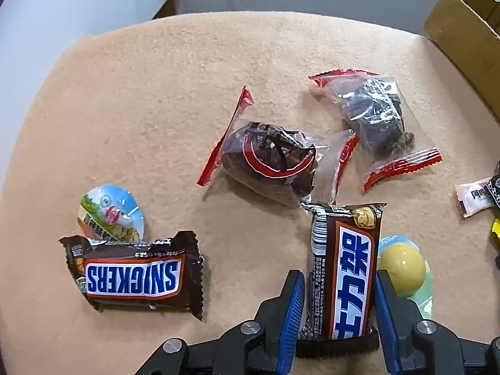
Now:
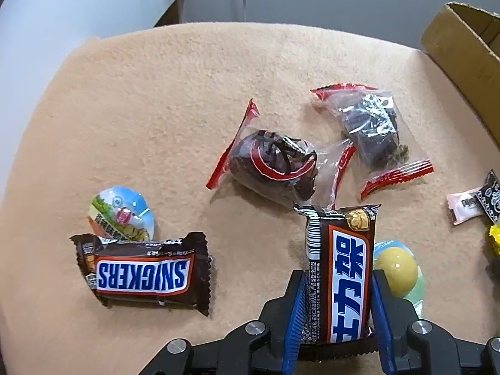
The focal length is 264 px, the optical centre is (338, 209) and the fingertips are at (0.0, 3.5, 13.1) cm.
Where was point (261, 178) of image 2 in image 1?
[255, 175]
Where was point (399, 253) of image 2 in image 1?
[405, 249]
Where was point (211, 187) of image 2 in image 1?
[203, 183]
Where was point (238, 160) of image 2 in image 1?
[230, 156]
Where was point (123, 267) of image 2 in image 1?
[111, 270]
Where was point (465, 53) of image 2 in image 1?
[470, 38]
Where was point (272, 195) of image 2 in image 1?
[267, 192]
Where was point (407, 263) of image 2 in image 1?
[414, 260]
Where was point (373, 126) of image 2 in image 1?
[376, 113]
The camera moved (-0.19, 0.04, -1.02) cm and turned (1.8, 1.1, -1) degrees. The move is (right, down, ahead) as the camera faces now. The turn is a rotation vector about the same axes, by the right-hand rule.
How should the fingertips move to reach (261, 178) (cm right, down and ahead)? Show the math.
Match in image 1: (255, 175)
Lens distortion: small
Without the rotation = (255, 175) rotated by (-1.8, -1.1, 1) degrees = (250, 182)
Parallax in x = 250 - 261 = -11 px
Pixels from centre = 250 - 338 = -88 px
Depth = (focal length * move right - pixels from centre * move ahead) / parallax = (264 * (-0.19) - (-88) * (-1.02)) / (-11) = (-50.16 - 89.76) / (-11) = -139.92 / (-11) = 12.7 cm
Right of the camera = (x - centre x) * depth / focal length = (261 - 338) * 12.7 / 264 = -3.7 cm
Down from the camera = (y - centre y) * depth / focal length = (178 - 209) * 12.7 / 264 = -1.5 cm
Offset = (right, down, depth) - fingertips = (-3.7, -1.5, 12.7) - (0.0, 3.5, 13.1) = (-3.7, -5.0, -0.4) cm
Between the fingers? no
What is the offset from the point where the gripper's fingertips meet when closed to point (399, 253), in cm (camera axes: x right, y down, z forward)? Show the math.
Match in image 1: (405, 249)
Lens distortion: small
Without the rotation = (405, 249) rotated by (-1.8, -1.1, 1) degrees = (399, 258)
Parallax in y = 258 - 253 = 5 px, too small to triangulate
Depth by eye: about 13.7 cm
Right of the camera = (x - centre x) * depth / focal length = (399 - 338) * 13.7 / 264 = 3.2 cm
Down from the camera = (y - centre y) * depth / focal length = (253 - 209) * 13.7 / 264 = 2.3 cm
Offset = (right, down, depth) - fingertips = (3.2, 2.3, 13.7) - (0.0, 3.5, 13.1) = (3.2, -1.2, 0.6) cm
Between the fingers? maybe
